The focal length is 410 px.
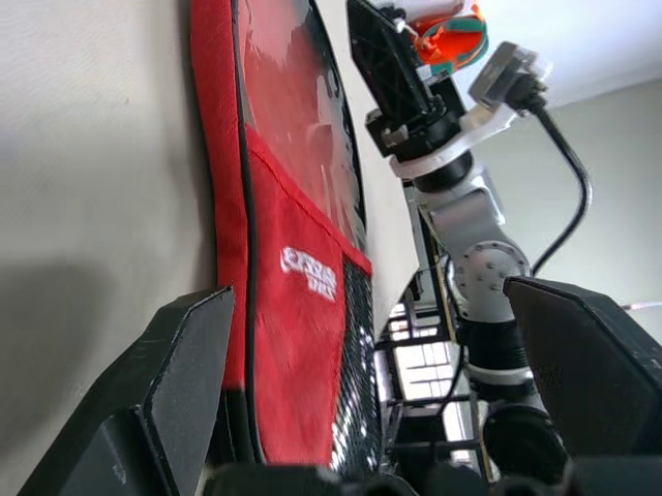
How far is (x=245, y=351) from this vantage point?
13.6cm

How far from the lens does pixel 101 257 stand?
0.11 meters

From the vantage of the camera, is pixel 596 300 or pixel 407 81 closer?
pixel 596 300

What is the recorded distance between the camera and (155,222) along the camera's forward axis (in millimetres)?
133

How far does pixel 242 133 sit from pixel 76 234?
2.81 inches

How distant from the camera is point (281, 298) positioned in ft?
0.54

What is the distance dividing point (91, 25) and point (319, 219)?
0.464 feet

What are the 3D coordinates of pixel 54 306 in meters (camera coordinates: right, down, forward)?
(-0.067, 0.014, 0.097)

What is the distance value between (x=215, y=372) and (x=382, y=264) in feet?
1.27

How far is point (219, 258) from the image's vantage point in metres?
0.15

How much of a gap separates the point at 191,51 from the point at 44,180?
0.09 m

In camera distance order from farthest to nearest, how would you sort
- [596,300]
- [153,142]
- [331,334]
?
[331,334] → [153,142] → [596,300]

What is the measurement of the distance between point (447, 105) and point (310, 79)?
3.75 inches

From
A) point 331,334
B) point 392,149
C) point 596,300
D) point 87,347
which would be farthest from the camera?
point 392,149

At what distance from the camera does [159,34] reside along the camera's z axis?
151 mm

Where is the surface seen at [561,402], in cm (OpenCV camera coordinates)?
(4.6, 3.0, 8.0)

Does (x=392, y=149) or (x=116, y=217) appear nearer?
(x=116, y=217)

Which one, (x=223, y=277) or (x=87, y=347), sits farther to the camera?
(x=223, y=277)

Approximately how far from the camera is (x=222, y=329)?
0.10 m

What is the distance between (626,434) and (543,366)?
0.03 metres

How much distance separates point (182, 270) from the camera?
0.14 m

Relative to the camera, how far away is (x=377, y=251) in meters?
0.45

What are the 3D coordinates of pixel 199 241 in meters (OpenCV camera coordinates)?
(-0.048, -0.003, 0.149)
